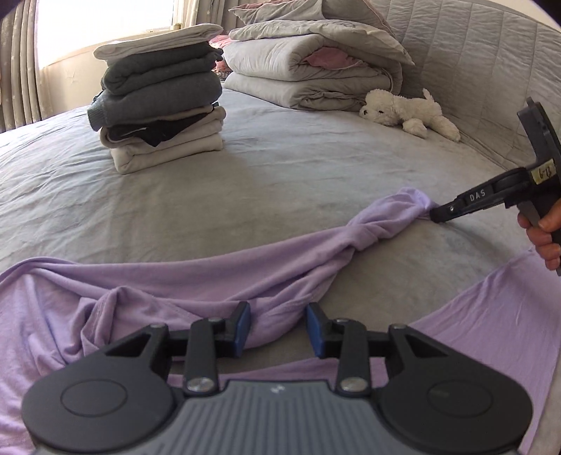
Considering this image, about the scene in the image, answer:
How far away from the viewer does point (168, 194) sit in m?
0.30

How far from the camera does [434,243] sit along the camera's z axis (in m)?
0.27

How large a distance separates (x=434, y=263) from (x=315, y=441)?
0.845 ft

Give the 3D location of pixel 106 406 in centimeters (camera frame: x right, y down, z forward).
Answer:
(-4.0, 3.8, 4.3)

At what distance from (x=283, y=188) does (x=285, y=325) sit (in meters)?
0.21

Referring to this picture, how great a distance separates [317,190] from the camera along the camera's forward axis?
33.3 cm

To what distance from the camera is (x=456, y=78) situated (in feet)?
2.08

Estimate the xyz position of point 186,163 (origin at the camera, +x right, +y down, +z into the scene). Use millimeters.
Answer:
(-137, -128, 371)

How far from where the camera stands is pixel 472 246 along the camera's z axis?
0.897ft

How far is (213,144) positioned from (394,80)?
801 mm

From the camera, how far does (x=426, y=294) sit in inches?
8.10

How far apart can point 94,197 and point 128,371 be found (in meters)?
0.32

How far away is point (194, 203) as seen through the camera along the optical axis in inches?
11.29

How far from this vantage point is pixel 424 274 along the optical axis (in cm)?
22.7

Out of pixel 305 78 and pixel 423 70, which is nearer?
pixel 305 78

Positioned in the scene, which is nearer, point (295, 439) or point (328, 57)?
point (295, 439)

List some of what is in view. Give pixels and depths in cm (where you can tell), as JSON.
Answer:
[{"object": "folded grey duvet", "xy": [315, 70], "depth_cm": 62.3}, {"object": "lilac long-sleeved garment", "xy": [210, 273], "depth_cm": 18.8}, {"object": "white plush dog", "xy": [406, 110], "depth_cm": 61.6}, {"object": "grey bed", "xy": [280, 174]}]
